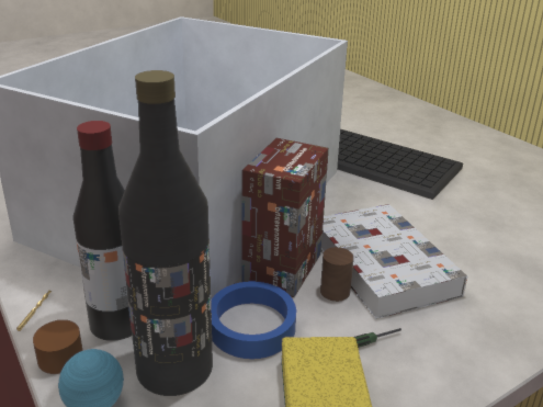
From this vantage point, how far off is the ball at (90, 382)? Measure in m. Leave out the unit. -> 0.510
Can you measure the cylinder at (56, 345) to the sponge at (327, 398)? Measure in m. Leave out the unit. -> 0.264
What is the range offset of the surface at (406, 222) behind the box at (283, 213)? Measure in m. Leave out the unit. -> 0.142
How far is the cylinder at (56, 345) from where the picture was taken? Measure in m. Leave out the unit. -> 0.573
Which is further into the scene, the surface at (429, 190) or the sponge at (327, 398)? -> surface at (429, 190)
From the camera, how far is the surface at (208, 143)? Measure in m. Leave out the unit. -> 0.570
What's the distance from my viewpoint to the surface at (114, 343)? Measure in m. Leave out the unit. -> 0.618
